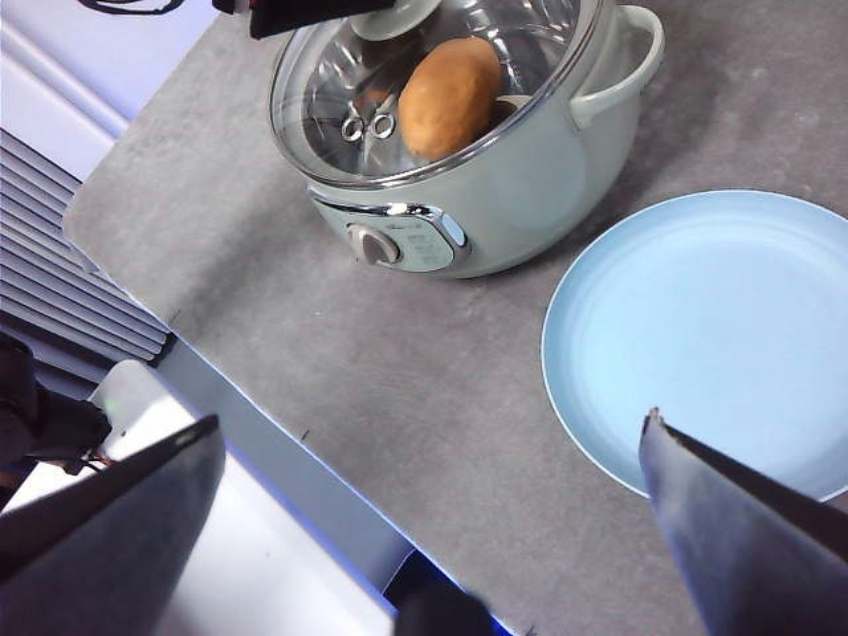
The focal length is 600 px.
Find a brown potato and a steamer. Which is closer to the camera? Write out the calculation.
Brown potato: pixel (451, 97), depth ≈ 41.3 cm
Steamer: pixel (504, 186), depth ≈ 35.6 cm
Comparison: 35.6 < 41.3
Answer: steamer
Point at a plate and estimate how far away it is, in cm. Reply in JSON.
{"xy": [716, 333], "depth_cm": 36.6}
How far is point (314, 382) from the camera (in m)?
0.489
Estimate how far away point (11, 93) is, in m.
1.205
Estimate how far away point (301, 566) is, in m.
0.454
